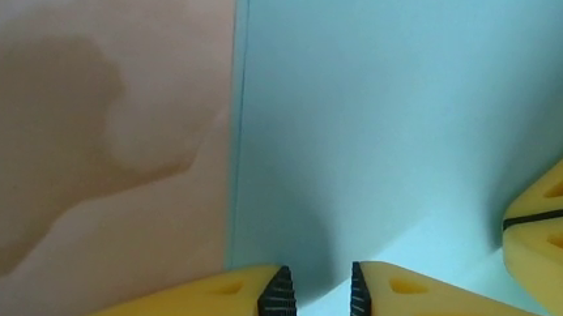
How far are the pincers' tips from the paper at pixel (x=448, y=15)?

5.5 centimetres

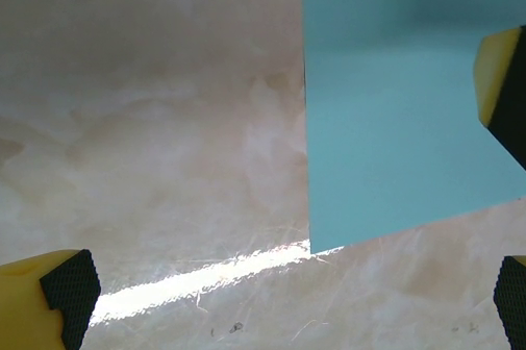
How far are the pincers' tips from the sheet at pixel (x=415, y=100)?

13.2 centimetres

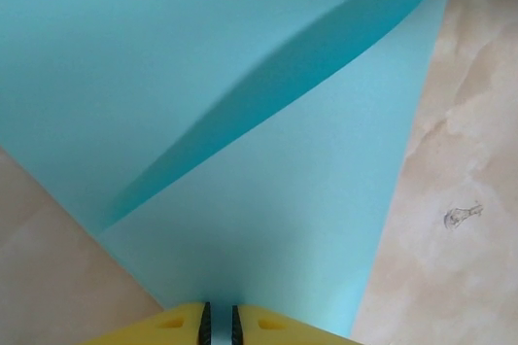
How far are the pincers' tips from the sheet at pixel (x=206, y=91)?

5.5 centimetres

